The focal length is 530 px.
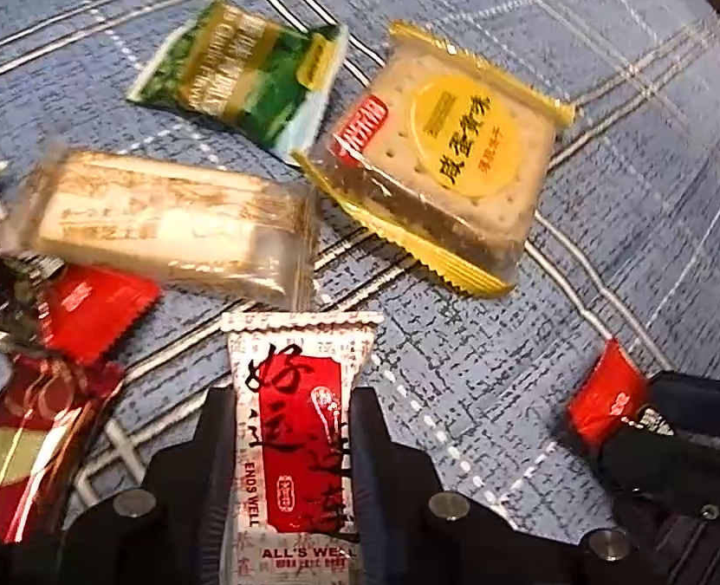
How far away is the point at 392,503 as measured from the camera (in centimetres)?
8.4

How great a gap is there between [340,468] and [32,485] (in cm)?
7.2

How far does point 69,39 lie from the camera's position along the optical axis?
177 millimetres

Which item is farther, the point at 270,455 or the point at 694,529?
the point at 694,529

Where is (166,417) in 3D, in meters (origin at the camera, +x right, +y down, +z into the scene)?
(-0.048, 0.032, 0.126)

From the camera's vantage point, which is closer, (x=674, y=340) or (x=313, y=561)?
(x=313, y=561)

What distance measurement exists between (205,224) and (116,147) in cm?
5.0

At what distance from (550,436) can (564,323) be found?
3.9 cm

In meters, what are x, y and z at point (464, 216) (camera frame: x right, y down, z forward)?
(0.031, -0.022, 0.153)

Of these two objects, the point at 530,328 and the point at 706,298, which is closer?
the point at 530,328

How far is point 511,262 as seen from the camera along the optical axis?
0.511 ft

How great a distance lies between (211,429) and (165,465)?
1.4 centimetres

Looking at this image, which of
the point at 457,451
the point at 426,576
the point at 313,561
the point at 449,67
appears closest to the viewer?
the point at 426,576

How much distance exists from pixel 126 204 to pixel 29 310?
0.145ft

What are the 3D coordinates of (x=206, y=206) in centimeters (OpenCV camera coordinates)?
(-4.3, -2.4, 14.4)

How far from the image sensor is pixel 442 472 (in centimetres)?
13.6

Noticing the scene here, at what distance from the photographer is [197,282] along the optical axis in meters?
0.137

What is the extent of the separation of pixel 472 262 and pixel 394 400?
4.7 cm

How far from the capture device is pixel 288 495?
114 mm

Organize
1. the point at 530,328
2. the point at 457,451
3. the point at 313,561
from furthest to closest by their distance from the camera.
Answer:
the point at 530,328
the point at 457,451
the point at 313,561

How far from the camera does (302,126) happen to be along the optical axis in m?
0.168

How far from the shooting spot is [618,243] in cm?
18.9

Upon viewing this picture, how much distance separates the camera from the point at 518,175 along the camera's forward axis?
16.7 centimetres
